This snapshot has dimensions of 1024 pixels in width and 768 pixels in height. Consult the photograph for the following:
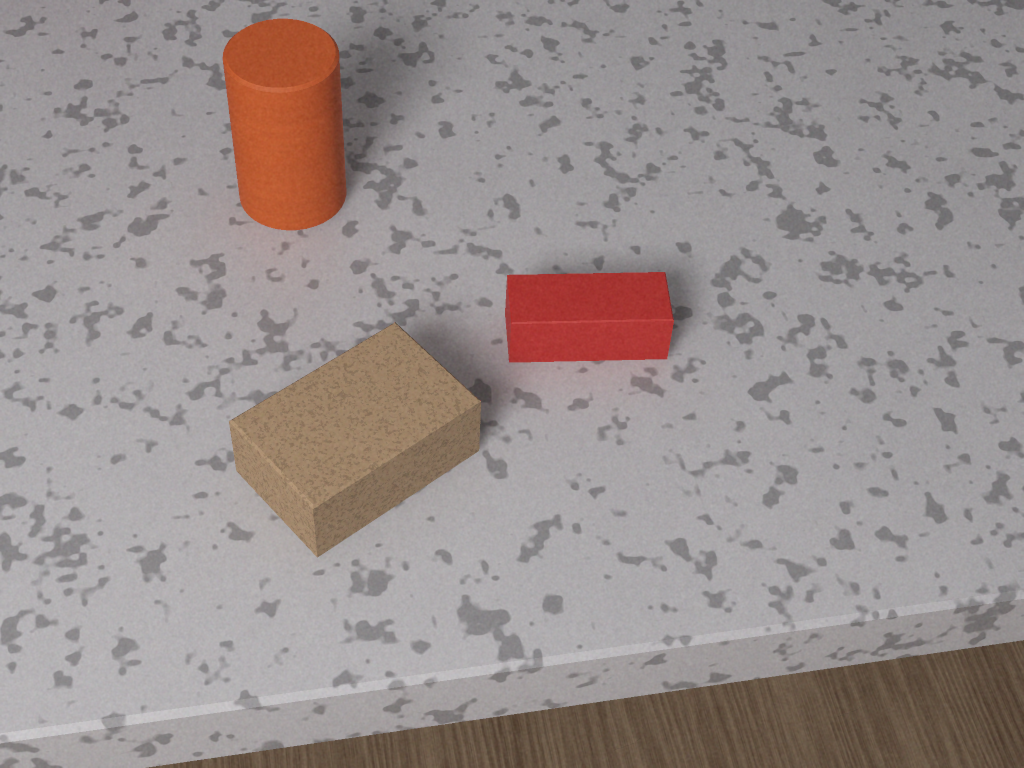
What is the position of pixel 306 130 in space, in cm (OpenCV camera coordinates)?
(-6.9, -8.5, 53.6)

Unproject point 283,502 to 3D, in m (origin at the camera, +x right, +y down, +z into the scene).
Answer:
(-0.068, 0.035, 0.480)

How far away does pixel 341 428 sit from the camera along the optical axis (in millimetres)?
480

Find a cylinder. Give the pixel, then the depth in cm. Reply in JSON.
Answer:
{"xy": [286, 122], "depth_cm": 53.1}

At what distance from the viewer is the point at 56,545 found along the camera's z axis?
48.1 cm

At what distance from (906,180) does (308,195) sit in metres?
0.22

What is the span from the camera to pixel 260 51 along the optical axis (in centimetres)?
53.3

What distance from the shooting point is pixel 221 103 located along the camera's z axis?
61.3 centimetres

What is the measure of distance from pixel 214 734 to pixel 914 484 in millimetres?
229

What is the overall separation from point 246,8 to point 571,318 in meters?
0.22

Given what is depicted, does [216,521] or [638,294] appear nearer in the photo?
[216,521]

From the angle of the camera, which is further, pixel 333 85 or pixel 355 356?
pixel 333 85

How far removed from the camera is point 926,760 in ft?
3.95

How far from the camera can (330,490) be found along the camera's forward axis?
466 millimetres

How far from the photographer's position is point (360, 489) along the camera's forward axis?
1.553 ft

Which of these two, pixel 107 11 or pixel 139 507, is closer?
pixel 139 507

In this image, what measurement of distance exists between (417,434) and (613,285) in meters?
0.09

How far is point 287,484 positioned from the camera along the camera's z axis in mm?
468
